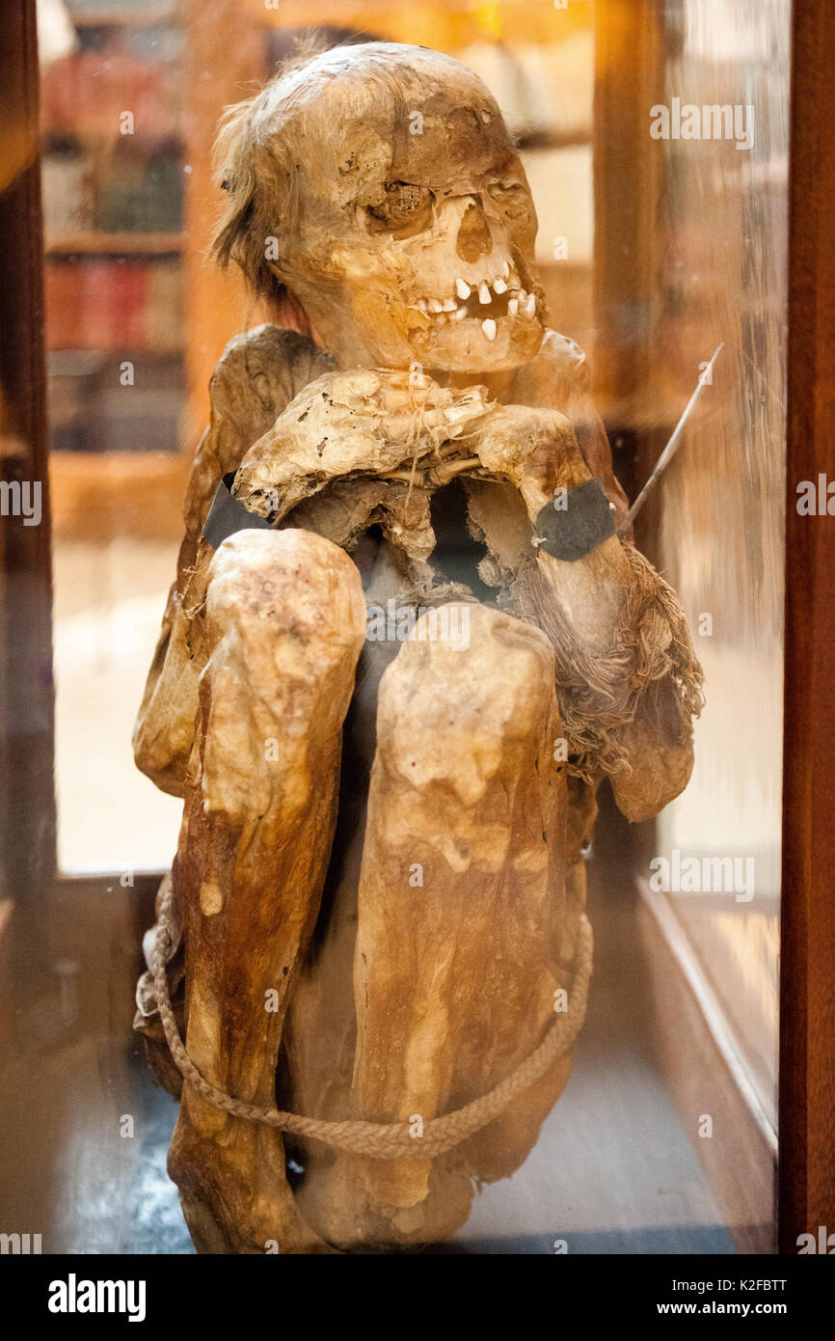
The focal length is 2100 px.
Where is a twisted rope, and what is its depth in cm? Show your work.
Pixel: (389, 1131)
Edges: (184, 1075), (570, 1046)
Span in the image = sqrt((570 - 184)^2 + (1075 - 1046)^2) = 387 px
Actual span: about 22.4 cm
Distance from the camera = focal length * actual span / span in the image = 2100 * 22.4 / 387 = 121.6 cm
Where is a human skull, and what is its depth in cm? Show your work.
Pixel: (387, 209)
Edges: (277, 78), (518, 365)
Span in the image = sqrt((518 - 277)^2 + (365 - 78)^2) = 375 px
Actual span: about 21.8 cm
Distance from the camera = focal length * actual span / span in the image = 2100 * 21.8 / 375 = 122.1 cm
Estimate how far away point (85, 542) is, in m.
1.38
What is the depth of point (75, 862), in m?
1.39
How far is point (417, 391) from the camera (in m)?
1.21
